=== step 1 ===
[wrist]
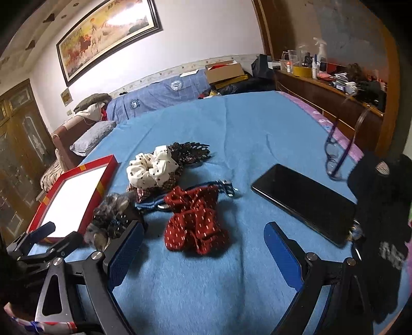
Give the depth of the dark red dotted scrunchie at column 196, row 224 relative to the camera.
Depth: 17.2 cm.
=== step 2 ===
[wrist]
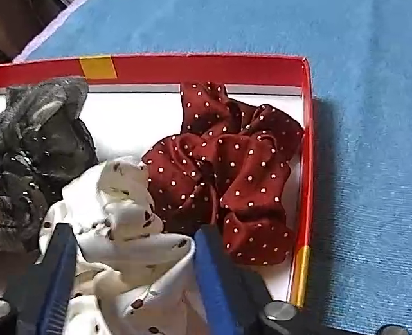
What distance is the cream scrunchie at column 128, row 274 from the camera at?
12.2 cm or so.
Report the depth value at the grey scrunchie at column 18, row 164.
That's 16.9 cm.
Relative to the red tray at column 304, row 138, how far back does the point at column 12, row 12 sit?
My estimate is 131.9 cm.
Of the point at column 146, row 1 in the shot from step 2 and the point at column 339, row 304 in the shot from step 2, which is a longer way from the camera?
I'd go with the point at column 146, row 1 in the shot from step 2.
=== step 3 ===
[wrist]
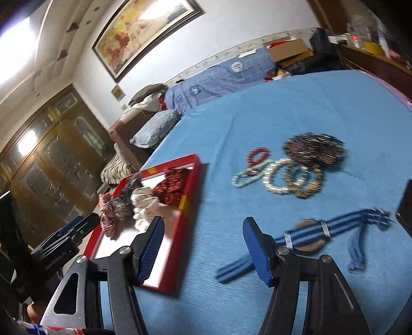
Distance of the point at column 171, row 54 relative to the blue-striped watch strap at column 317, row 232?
Around 227.2 cm.
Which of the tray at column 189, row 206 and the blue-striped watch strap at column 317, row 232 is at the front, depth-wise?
I'd say the blue-striped watch strap.
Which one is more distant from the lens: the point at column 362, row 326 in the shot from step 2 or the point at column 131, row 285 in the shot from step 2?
That's the point at column 362, row 326 in the shot from step 2.
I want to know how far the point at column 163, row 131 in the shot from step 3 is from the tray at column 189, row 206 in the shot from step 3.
Straight line: 158.6 cm.
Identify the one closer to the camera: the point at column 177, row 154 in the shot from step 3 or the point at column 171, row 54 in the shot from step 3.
The point at column 177, row 154 in the shot from step 3 is closer.
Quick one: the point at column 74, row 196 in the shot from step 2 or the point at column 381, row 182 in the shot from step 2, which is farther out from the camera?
Probably the point at column 381, row 182 in the shot from step 2.
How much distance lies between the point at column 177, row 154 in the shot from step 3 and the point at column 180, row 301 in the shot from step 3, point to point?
Just about 35.7 cm.
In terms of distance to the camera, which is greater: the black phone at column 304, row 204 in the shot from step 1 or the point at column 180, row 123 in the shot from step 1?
That's the point at column 180, row 123 in the shot from step 1.
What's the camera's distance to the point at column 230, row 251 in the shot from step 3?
It's roughly 17.6 cm from the lens.
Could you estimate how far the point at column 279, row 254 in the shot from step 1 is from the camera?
About 8.4 cm.
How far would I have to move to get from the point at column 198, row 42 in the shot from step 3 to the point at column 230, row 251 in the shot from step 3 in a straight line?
The distance is about 207.0 cm.
